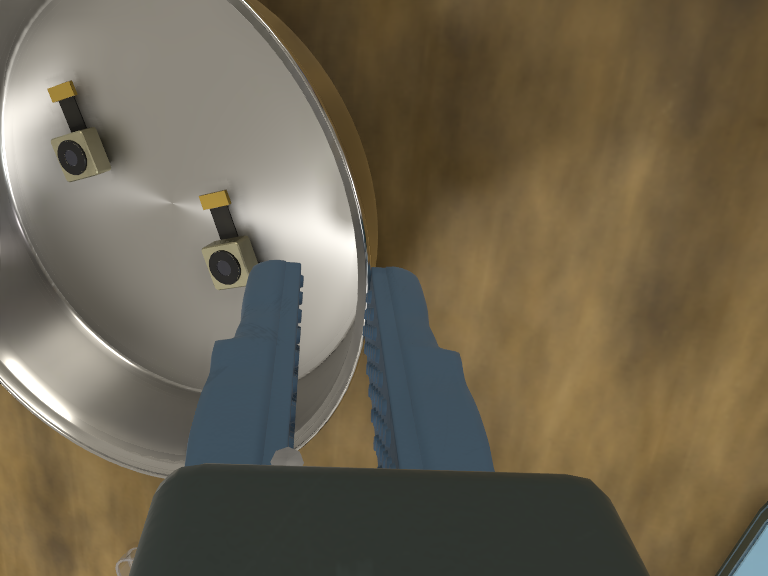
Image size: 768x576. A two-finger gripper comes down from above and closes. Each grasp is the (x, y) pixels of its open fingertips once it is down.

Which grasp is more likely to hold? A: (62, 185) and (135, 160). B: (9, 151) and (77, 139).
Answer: A

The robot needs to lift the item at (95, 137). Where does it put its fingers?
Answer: [[46, 165], [134, 139]]

